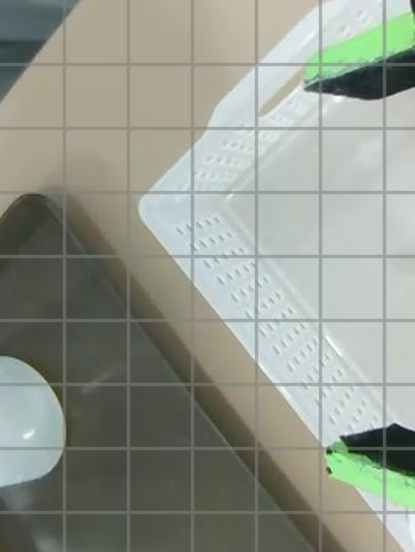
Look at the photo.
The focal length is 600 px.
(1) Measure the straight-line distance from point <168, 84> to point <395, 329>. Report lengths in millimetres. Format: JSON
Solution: {"answer_mm": 215}
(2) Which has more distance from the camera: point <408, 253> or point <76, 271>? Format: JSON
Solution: {"answer": "point <76, 271>"}
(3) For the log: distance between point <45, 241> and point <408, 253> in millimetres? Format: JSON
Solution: {"answer_mm": 261}
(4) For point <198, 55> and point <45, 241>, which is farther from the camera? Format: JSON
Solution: {"answer": "point <45, 241>"}
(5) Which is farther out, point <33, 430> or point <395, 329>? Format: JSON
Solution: {"answer": "point <33, 430>"}
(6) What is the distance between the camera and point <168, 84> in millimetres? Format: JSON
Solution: {"answer_mm": 382}
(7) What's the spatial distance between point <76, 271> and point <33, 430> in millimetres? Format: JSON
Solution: {"answer_mm": 127}
